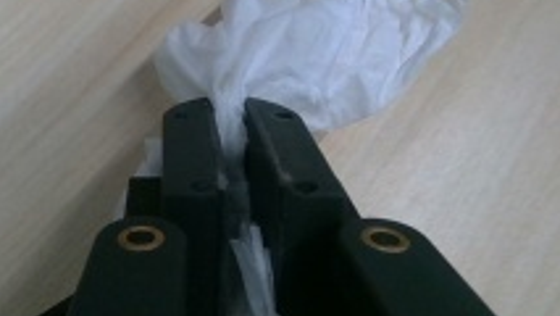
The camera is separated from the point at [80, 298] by 6.0 centimetres.
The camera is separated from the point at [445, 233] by 13.0 centimetres.
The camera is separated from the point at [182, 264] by 6.7 centimetres.
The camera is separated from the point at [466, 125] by 14.1 centimetres.
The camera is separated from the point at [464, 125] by 14.1 centimetres.
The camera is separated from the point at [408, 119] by 13.4 centimetres.
